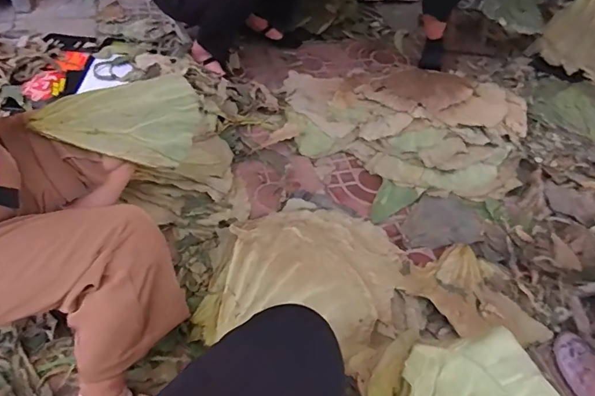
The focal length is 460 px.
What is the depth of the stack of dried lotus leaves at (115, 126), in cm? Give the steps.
Opposite edges: (34, 131), (198, 96)
Real size ≈ 33.5 cm
Size in the image = sqrt((198 - 34)^2 + (131 - 96)^2) = 168 px
Distance = focal length * real size / size in the image = 460 * 33.5 / 168 = 91.7 cm
